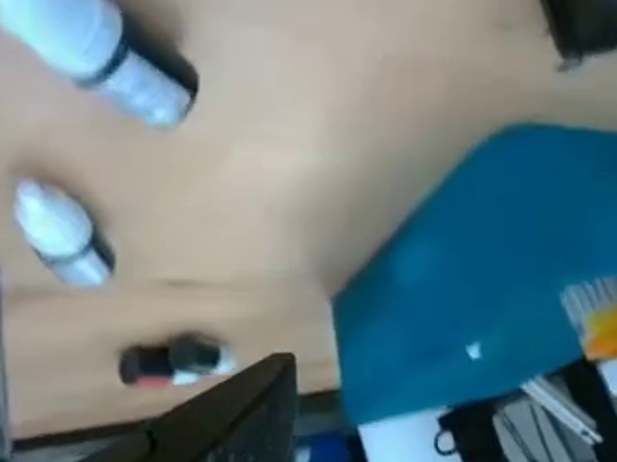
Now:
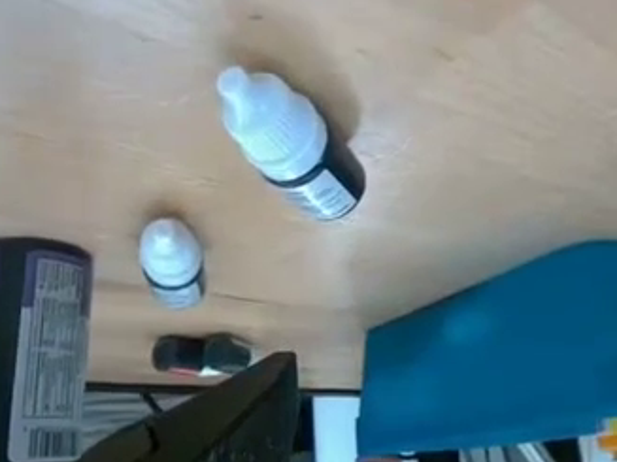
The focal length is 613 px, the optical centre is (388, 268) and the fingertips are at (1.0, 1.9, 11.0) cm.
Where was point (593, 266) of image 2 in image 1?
[513, 156]
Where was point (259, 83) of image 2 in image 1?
out of view
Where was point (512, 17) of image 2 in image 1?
out of view
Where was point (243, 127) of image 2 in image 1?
[15, 16]
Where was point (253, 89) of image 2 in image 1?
out of view
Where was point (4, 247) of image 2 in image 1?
out of view
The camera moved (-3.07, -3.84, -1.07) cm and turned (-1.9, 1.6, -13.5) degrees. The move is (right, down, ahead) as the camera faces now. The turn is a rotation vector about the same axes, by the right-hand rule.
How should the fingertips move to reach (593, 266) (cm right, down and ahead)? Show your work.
Match in image 1: (513, 156)
Lens distortion: small
Without the rotation = (513, 156) rotated by (1.9, -1.6, 13.5) degrees = (521, 166)
Parallax in y = 166 - 266 = -100 px
Pixels from centre = 166 - 268 = -102 px
Depth = (focal length * move down - pixels from centre * move ahead) / parallax = (613 * (-3.84) - (-102) * (-1.07)) / (-100) = (-2353.92 - 109.14) / (-100) = -2463.06 / (-100) = 24.6 cm
Right of the camera = (x - centre x) * depth / focal length = (593 - 388) * 24.6 / 613 = 8.2 cm
Down from the camera = (y - centre y) * depth / focal length = (266 - 268) * 24.6 / 613 = -0.1 cm
Offset = (right, down, depth) - fingertips = (8.2, -0.1, 24.6) - (1.0, 1.9, 11.0) = (7.2, -2.0, 13.6) cm
Between the fingers? no
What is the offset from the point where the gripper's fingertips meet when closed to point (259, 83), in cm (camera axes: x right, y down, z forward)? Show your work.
Match in image 1: out of view, so can't triangulate
Estimated depth ~ 11.6 cm
Right of the camera = (x - centre x) * depth / focal length = (259 - 388) * 11.6 / 613 = -2.4 cm
Down from the camera = (y - centre y) * depth / focal length = (83 - 268) * 11.6 / 613 = -3.5 cm
Offset = (right, down, depth) - fingertips = (-2.4, -3.5, 11.6) - (1.0, 1.9, 11.0) = (-3.4, -5.4, 0.6) cm
Between the fingers? no
